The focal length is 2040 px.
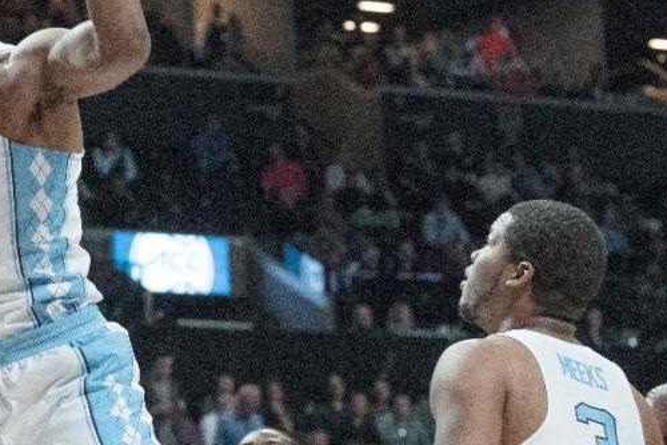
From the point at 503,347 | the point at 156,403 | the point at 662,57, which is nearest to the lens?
the point at 503,347

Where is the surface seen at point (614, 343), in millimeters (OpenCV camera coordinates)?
(2936, 1262, 21371)

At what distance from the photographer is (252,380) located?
1892 centimetres

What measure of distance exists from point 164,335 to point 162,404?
1.68 metres

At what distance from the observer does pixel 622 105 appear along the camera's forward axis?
28.5 m

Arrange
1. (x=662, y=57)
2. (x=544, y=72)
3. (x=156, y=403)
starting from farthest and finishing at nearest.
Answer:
(x=662, y=57) → (x=544, y=72) → (x=156, y=403)

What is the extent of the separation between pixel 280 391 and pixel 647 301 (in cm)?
592

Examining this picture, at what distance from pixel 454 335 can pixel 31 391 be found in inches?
605

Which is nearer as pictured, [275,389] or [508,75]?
[275,389]

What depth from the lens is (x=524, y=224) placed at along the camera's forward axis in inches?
197

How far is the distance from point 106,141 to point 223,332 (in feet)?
13.8

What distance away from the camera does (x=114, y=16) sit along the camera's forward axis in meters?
5.11

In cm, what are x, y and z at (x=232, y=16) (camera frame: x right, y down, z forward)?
(-135, -276, 2724)

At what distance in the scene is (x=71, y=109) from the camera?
18.1ft

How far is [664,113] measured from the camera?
28716 millimetres

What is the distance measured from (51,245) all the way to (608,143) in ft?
76.1

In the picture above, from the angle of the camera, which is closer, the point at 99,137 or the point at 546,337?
the point at 546,337

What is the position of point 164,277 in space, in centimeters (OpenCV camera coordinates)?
(-172, 56, 2069)

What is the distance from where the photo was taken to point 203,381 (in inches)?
726

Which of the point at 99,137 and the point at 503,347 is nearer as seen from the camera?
the point at 503,347

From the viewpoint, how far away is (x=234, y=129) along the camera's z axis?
2544 cm

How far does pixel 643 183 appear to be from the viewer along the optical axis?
93.3ft

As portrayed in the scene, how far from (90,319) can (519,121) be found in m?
22.2
